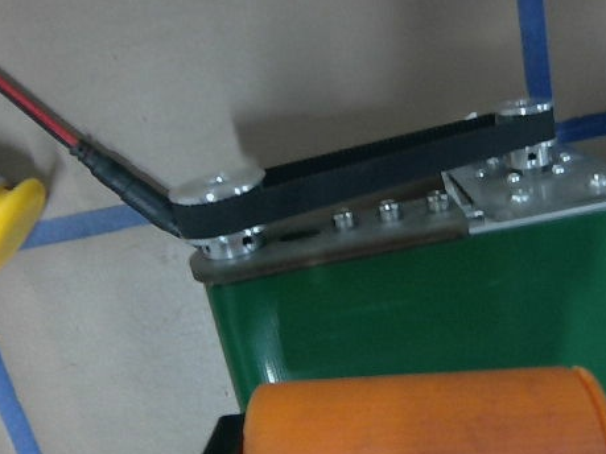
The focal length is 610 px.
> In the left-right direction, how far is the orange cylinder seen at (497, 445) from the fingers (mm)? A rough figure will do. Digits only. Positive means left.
-13
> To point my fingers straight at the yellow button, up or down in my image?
up
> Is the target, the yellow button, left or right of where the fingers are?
left
